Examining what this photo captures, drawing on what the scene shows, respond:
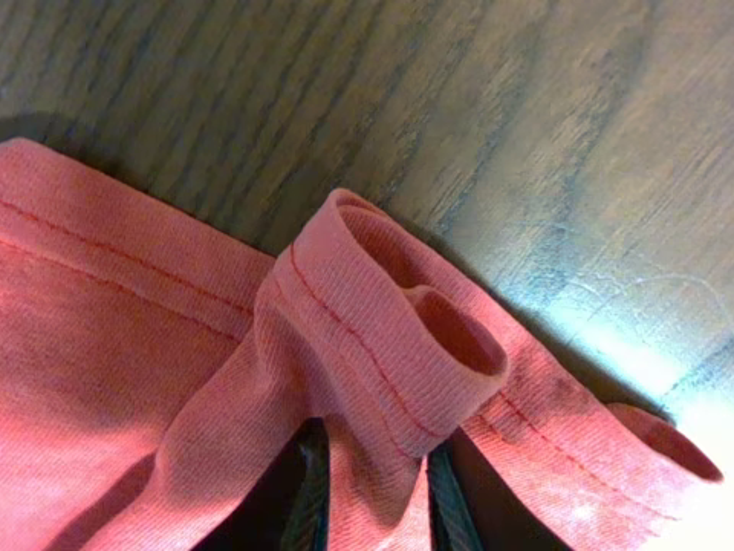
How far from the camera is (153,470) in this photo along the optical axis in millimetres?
100

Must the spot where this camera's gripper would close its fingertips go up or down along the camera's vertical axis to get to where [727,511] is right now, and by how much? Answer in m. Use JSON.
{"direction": "down", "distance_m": 0.020}

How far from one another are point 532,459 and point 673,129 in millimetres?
69

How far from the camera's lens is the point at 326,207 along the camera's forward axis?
0.088 metres

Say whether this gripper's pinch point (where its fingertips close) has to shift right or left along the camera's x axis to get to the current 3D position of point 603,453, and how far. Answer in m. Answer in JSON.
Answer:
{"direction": "right", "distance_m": 0.045}

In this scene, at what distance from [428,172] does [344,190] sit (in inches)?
0.65

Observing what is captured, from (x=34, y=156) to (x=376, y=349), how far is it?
0.228 ft

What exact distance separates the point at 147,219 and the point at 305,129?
34 millimetres

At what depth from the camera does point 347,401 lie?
85mm

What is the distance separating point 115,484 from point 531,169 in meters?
0.105

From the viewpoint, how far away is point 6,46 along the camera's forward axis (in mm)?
92

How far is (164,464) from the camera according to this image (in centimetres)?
9.7

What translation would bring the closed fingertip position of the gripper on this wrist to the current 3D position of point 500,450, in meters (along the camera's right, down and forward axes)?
(0.025, 0.000, 0.003)

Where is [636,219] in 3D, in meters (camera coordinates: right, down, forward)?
(0.053, -0.011, 0.096)

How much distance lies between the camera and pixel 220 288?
9.6 cm

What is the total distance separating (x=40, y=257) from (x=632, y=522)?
0.127 metres

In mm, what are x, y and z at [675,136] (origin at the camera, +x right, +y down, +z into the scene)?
(58, -26, 92)

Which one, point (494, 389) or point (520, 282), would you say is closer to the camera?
point (494, 389)

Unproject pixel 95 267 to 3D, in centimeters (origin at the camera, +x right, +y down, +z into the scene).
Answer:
(-5.0, -0.2, 9.3)

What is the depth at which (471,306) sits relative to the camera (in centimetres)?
9.8

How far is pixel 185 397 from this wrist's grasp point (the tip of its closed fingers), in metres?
0.039

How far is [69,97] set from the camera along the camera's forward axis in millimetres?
94

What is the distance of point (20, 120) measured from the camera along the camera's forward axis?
0.311ft
